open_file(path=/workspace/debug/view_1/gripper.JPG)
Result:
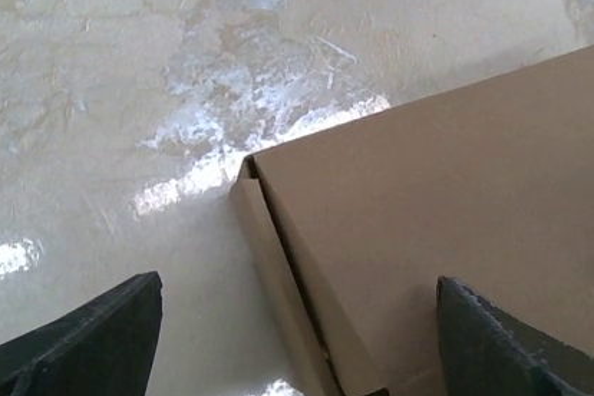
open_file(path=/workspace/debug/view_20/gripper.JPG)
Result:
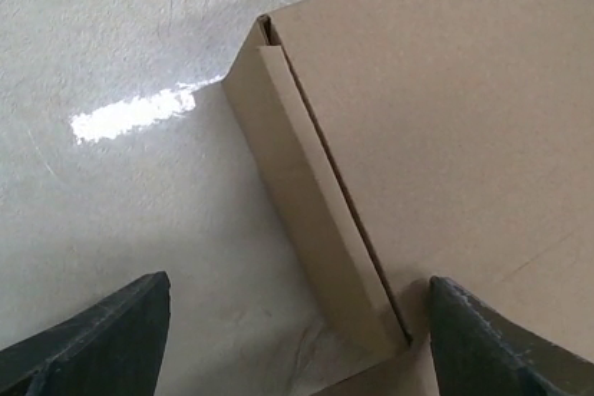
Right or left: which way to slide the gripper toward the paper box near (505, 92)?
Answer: right
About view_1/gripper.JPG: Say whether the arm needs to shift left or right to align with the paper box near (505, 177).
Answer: right
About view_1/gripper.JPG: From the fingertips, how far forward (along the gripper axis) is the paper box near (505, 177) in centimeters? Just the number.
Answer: 4.5
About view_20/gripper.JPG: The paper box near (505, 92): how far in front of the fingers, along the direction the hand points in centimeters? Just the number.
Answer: 5.1
